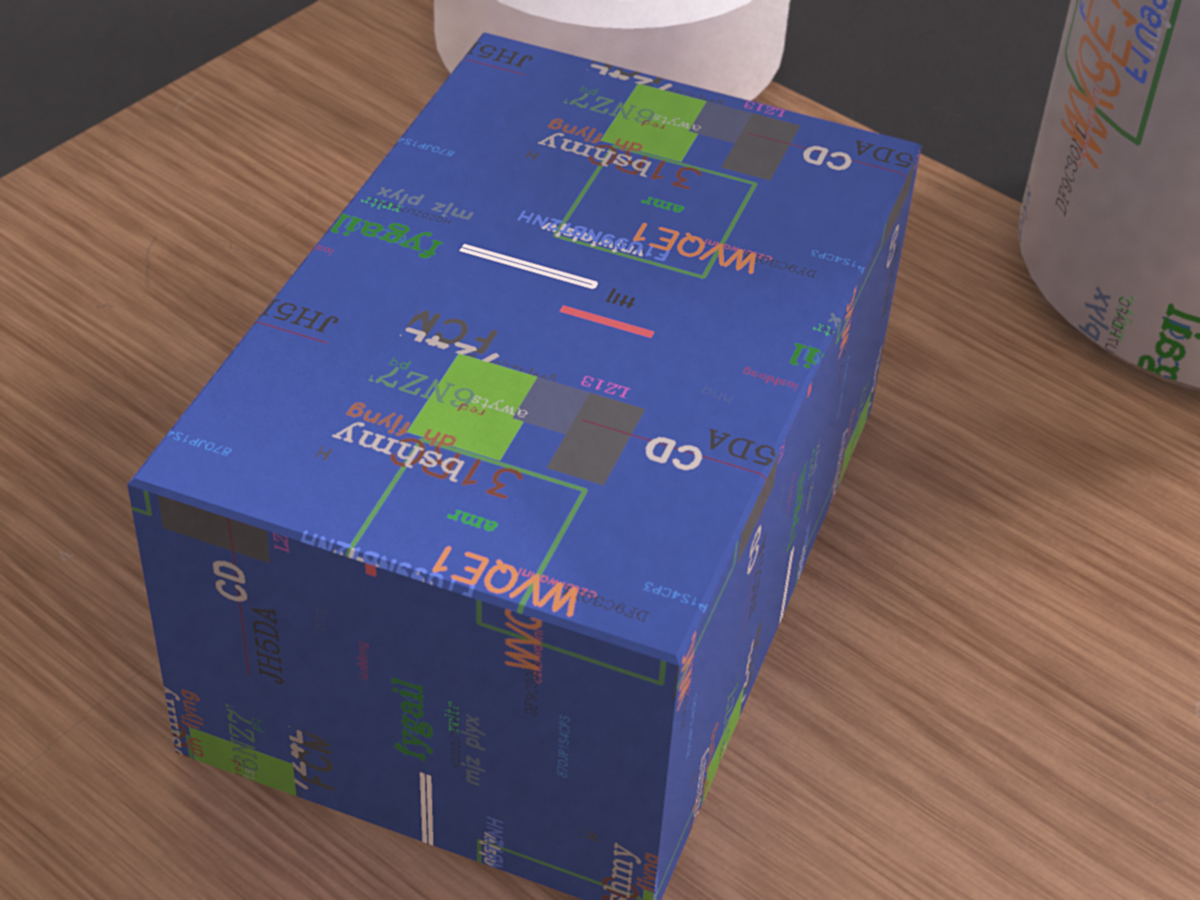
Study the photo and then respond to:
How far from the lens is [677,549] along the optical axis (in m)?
0.266

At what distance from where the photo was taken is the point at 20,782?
1.016 feet

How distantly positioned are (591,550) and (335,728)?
0.176ft

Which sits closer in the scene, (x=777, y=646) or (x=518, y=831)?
(x=518, y=831)

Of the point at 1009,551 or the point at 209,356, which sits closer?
the point at 1009,551

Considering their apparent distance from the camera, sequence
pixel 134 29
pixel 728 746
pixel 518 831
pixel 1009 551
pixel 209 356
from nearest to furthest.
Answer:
pixel 518 831 < pixel 728 746 < pixel 1009 551 < pixel 209 356 < pixel 134 29

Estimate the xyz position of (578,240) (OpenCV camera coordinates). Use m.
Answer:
(-0.003, -0.032, 0.310)

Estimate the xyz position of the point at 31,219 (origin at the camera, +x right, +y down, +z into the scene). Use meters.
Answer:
(-0.115, -0.047, 0.406)

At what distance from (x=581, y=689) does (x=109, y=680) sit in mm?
98

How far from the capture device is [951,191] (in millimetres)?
425

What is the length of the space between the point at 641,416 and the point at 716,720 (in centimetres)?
4.9

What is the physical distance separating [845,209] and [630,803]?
10.3cm

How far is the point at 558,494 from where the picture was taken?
0.892 ft

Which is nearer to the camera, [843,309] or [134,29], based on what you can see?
[843,309]

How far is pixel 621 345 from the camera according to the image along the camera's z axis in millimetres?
294

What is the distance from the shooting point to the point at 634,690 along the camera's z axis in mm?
260

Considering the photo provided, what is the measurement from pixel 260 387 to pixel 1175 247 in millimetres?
171

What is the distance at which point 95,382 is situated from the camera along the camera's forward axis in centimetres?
37.3

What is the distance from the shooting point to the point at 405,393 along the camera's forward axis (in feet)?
0.934

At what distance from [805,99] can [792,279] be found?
0.151m

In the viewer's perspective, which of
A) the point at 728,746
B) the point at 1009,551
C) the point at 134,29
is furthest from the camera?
the point at 134,29

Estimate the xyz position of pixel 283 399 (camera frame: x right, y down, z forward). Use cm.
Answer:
(-4.5, -0.7, 28.3)

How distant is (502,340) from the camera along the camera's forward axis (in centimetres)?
29.3
